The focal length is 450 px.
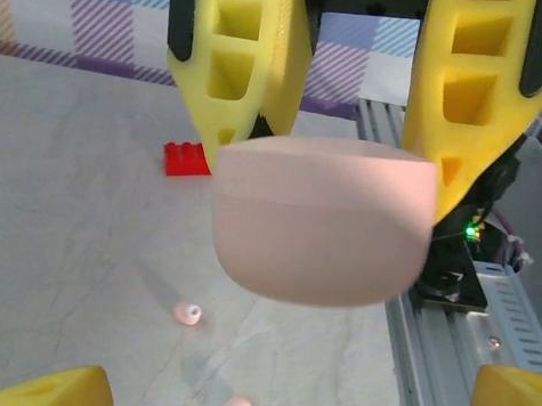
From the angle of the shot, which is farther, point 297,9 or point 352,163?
point 297,9

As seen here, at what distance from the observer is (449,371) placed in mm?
333

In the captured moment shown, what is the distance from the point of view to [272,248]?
0.220 feet

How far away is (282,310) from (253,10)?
289 millimetres

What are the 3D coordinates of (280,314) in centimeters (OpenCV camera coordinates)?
(0.7, 8.9, 35.5)

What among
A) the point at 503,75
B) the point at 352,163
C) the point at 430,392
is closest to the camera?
the point at 352,163

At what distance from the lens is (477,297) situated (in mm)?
393

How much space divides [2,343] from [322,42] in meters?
0.556

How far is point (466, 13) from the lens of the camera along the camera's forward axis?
0.290 feet

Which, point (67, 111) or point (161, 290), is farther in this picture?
point (67, 111)

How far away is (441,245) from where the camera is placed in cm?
42.8

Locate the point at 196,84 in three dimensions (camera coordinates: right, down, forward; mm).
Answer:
(-16, -26, 102)

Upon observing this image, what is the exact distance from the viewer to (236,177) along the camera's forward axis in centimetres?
6.9

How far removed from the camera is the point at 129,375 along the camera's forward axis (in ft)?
0.970

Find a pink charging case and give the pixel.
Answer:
(323, 221)

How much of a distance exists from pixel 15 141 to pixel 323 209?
50.1cm

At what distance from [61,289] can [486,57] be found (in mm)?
338

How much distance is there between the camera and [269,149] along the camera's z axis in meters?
0.066
